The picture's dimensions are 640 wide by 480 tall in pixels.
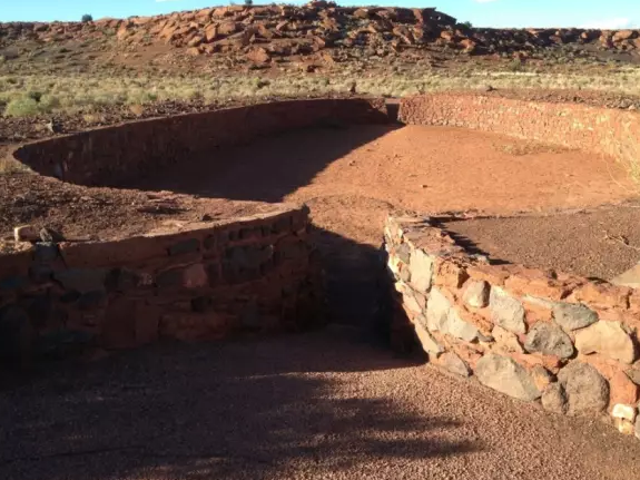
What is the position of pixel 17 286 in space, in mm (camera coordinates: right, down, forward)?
(-2090, 322, 4849)

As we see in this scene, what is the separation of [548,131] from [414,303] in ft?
42.3

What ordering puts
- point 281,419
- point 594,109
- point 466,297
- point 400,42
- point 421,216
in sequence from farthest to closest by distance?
point 400,42 > point 594,109 > point 421,216 > point 466,297 > point 281,419

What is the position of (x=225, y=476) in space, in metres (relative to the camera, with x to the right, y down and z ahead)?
(-0.47, 1.16, 3.46)

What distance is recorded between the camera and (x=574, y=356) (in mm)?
4192

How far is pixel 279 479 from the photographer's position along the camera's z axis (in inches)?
136

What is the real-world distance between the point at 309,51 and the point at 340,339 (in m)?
37.3

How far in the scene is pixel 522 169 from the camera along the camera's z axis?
48.5 ft

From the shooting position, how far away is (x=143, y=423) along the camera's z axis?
3931 mm

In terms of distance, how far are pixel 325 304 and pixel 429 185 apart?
7.11m

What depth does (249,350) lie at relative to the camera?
553 cm

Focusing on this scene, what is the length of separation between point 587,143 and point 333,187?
6.38 meters

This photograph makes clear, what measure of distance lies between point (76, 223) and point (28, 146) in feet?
18.7

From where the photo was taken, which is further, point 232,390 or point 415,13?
point 415,13

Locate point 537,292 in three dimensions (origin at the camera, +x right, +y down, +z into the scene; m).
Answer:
(1.35, 0.33, 4.36)

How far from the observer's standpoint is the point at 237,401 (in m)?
4.30

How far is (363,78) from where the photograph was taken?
111ft

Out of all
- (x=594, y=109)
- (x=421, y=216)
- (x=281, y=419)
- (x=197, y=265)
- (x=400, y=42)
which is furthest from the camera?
(x=400, y=42)

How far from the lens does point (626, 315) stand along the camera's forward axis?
13.1 ft

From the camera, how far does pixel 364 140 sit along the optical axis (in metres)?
18.2

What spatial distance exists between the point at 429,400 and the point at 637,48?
65.3 meters

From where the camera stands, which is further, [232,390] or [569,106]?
[569,106]

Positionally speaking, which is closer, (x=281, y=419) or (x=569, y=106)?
(x=281, y=419)
